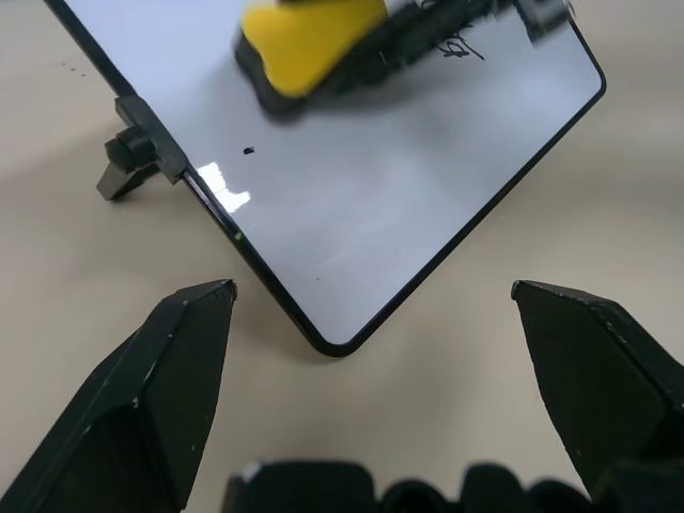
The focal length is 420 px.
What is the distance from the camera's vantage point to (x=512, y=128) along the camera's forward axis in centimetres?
22.7

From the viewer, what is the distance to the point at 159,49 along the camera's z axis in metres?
0.153

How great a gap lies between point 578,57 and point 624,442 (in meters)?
0.279

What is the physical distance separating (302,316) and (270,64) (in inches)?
3.73

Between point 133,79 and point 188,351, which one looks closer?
point 188,351

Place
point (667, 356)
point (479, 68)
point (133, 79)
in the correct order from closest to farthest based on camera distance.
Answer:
point (667, 356) < point (133, 79) < point (479, 68)

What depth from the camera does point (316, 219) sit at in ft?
0.550

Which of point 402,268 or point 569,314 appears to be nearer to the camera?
point 569,314

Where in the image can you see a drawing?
(454, 45)

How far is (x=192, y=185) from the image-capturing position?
0.490ft

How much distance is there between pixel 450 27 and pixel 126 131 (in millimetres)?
126

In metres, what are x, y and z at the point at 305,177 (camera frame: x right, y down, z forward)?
(-0.014, -0.032, 0.168)

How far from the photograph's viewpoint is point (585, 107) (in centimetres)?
26.4

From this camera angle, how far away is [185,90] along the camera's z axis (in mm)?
154

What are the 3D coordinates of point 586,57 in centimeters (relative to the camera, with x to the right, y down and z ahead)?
(16.0, -13.2, 27.2)

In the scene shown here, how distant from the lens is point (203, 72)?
0.158m

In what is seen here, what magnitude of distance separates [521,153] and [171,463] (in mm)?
223

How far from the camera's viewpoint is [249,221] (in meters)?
0.155
